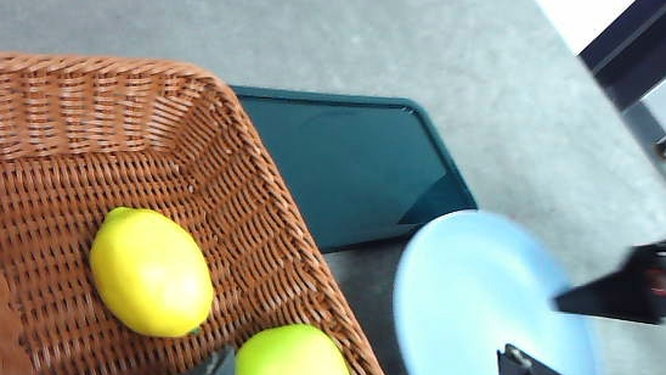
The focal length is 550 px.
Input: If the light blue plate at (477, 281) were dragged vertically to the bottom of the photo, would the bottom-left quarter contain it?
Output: No
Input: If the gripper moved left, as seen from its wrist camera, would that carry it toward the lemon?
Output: Yes
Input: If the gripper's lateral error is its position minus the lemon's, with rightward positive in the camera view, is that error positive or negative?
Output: Positive
